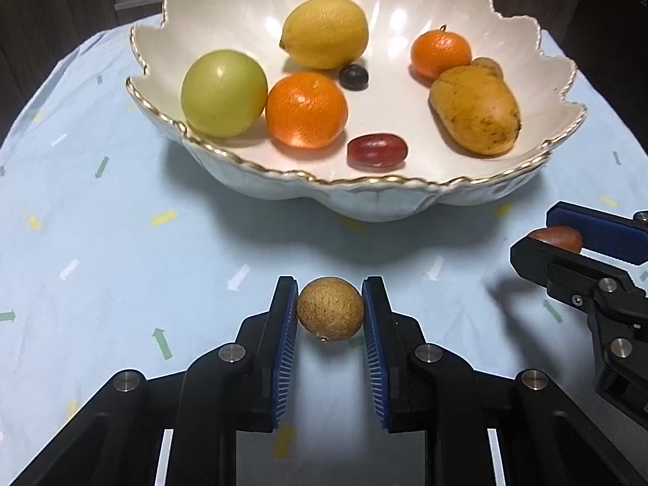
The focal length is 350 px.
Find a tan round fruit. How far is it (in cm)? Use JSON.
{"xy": [332, 310], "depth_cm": 10.6}
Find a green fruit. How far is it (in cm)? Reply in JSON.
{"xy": [223, 91], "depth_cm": 16.3}
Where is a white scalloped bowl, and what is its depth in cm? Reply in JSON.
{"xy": [242, 11], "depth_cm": 25.4}
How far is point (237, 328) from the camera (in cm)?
14.3
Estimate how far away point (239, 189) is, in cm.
14.3
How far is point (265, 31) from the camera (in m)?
0.27
